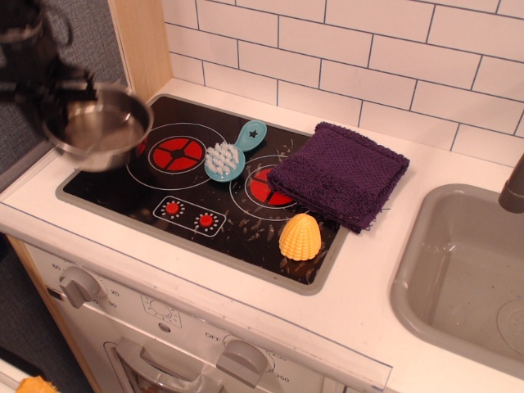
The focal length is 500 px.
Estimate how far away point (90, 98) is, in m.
0.451
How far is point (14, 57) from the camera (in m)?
0.411
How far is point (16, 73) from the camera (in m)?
0.422
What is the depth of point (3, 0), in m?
0.376
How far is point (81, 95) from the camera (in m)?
0.448
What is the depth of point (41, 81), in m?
0.428
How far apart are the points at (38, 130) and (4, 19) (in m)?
0.110
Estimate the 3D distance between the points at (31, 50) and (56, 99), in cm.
4.8
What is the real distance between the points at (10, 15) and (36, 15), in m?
0.036
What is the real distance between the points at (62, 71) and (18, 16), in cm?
6.1
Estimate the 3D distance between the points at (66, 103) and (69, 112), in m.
0.011
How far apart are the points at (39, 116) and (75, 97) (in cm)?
4.3
